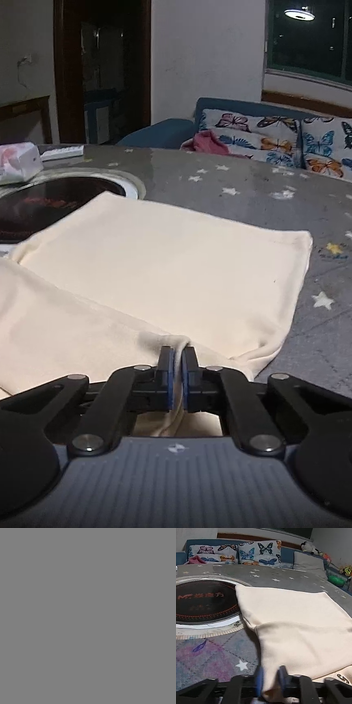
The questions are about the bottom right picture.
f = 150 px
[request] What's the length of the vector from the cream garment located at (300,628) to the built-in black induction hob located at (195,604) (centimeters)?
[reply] 21.5 centimeters.
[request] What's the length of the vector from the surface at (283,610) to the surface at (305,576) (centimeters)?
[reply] 44.6 centimeters.
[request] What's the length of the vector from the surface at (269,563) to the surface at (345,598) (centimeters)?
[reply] 160.0 centimeters.
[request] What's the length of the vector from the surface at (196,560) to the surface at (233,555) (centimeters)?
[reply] 49.9 centimeters.
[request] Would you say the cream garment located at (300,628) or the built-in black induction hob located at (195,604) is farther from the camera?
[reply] The built-in black induction hob.
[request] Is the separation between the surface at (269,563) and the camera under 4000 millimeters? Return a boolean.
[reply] True
